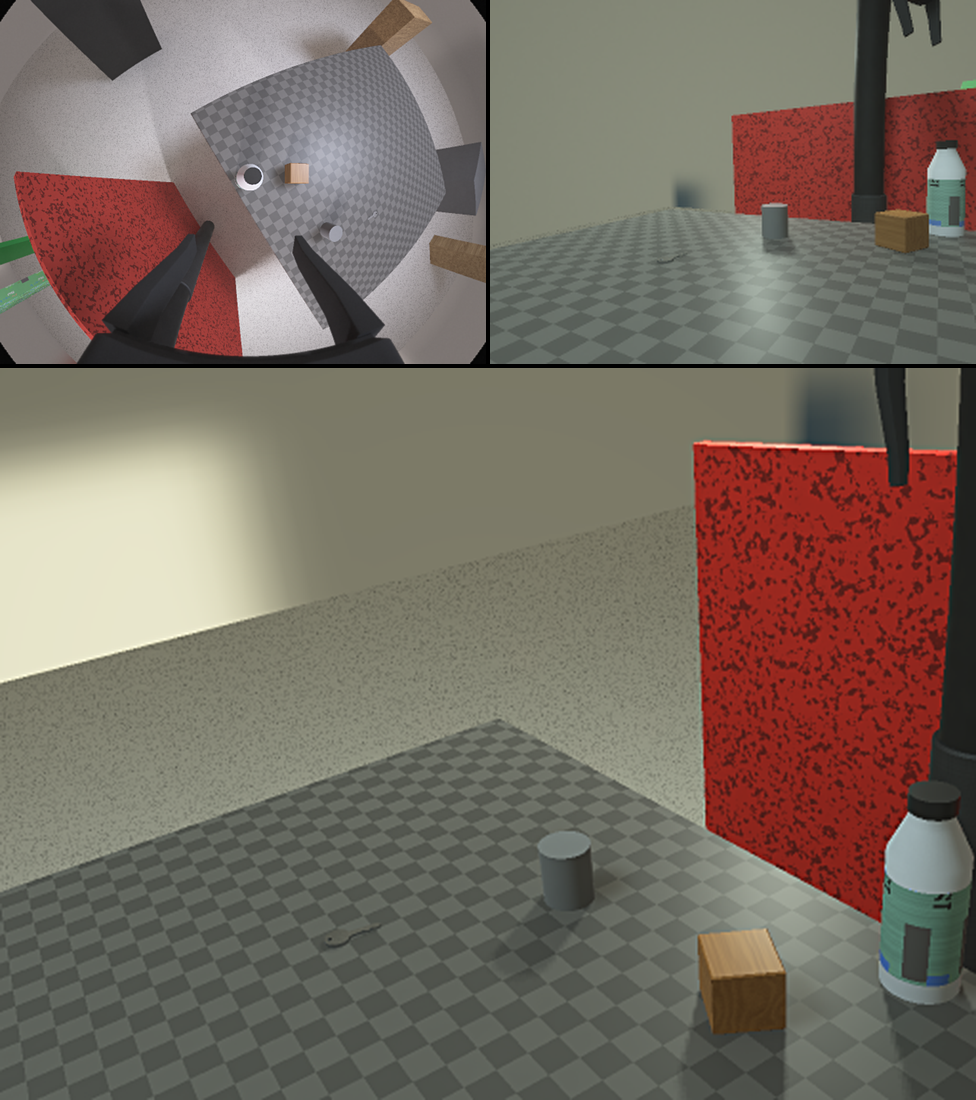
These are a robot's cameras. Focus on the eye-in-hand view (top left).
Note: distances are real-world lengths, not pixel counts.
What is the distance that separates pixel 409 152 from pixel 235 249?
4.067 ft

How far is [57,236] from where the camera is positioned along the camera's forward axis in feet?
0.664

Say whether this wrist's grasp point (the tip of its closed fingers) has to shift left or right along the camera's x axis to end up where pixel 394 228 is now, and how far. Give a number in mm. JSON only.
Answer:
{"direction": "right", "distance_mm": 568}

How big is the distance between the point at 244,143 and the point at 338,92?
36.3 centimetres

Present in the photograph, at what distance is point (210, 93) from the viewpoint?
129.6cm

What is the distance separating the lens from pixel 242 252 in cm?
129.2

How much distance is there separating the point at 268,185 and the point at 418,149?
714 millimetres

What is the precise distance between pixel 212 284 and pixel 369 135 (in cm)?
95.0

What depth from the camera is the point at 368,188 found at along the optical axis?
0.483 metres

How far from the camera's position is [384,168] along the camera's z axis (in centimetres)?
49.1

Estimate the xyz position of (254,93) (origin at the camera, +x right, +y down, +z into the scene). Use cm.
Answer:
(3.3, -24.5, 46.0)

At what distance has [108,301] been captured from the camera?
0.237 m

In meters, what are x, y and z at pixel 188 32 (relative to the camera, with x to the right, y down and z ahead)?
(-0.540, -1.472, 1.290)

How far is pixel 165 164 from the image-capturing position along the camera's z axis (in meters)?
1.260

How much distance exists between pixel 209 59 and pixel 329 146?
1376 millimetres

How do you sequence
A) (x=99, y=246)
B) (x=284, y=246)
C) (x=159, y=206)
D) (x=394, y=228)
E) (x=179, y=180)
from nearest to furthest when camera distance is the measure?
(x=99, y=246), (x=284, y=246), (x=394, y=228), (x=159, y=206), (x=179, y=180)

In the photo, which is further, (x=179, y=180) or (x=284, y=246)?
(x=179, y=180)

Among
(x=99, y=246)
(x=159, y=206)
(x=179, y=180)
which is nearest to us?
(x=99, y=246)

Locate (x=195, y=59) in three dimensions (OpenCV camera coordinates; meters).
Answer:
(-0.414, -1.070, 1.291)

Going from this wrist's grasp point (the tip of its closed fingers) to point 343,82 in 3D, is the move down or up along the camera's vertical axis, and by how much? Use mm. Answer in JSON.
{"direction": "up", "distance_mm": 386}

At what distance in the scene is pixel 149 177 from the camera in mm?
1249

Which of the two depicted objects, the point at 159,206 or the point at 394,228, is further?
the point at 159,206

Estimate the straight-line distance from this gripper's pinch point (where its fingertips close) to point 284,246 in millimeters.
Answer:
375

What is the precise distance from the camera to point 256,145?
0.457m

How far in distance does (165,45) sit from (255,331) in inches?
111.53

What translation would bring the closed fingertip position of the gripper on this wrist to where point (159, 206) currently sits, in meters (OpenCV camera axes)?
(-0.399, 0.073, 0.675)

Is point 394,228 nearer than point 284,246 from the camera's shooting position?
No
